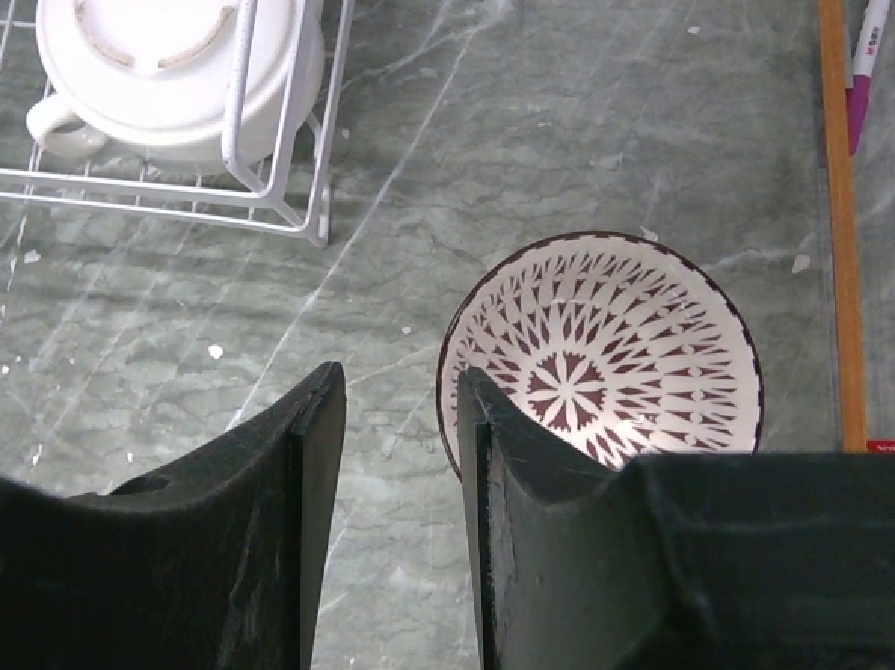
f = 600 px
1. What's the remaining forward stroke to the small handle at (52, 113)?
1: 12.3 centimeters
2: 2.9 centimeters
3: 1.4 centimeters
4: 6.0 centimeters
1
2. Identify whether the dish rack at (276, 196) is left or right of the gripper in the image.
1: left
2: right
1
3. Project the fingertip-to-dish rack at (276, 196) vector onto the approach axis: how long is it?
1: 15.4 centimeters
2: 7.8 centimeters
2
4. Which direction, left or right, aligns the end effector with the patterned bowl at (612, 340)?
1: right
2: left
1
5. If the gripper were to line up with the small handle at (52, 113), would it shift left or right?
1: right
2: left
2
6. What's the remaining forward stroke to the patterned bowl at (612, 340)?
1: 3.2 centimeters
2: 6.4 centimeters
3: 1.6 centimeters
4: 0.8 centimeters
2
